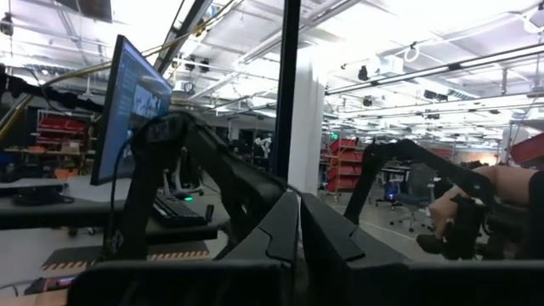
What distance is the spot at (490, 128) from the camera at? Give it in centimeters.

485.8 cm

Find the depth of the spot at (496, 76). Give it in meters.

4.675 m

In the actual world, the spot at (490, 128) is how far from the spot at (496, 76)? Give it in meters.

0.907 m

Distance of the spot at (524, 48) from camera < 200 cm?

no

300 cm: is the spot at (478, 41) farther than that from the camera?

yes

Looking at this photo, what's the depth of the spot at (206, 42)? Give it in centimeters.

445.4 cm

